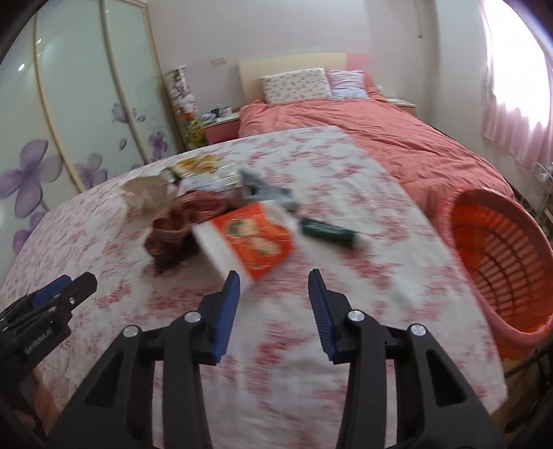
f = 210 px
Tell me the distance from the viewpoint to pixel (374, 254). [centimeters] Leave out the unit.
18.6
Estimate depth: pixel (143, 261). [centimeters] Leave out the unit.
22.1
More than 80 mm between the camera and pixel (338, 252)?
Yes.
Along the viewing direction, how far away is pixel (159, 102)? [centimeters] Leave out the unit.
178.7
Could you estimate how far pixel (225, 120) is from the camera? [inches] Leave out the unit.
75.3
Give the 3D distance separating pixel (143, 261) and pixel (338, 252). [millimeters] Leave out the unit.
222
